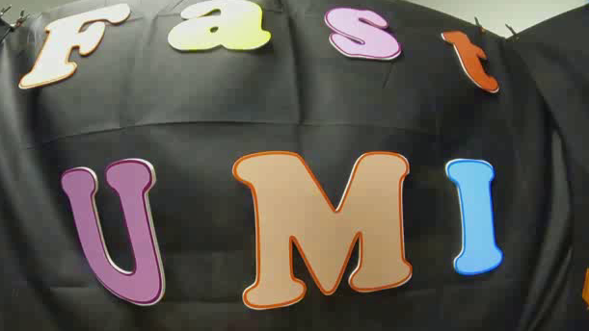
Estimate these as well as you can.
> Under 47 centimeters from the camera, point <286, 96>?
no
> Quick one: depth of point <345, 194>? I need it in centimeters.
59.1 centimeters
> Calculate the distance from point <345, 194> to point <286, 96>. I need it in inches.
10.4 inches
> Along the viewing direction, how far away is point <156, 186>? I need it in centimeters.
55.0 centimeters
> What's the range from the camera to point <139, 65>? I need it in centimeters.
64.8 centimeters
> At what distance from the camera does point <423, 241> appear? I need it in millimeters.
617 millimeters
